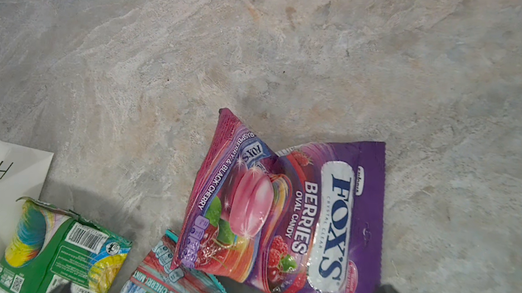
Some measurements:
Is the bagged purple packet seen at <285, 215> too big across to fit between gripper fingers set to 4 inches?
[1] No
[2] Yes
[2]
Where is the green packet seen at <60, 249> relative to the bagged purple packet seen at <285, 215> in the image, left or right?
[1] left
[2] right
[1]
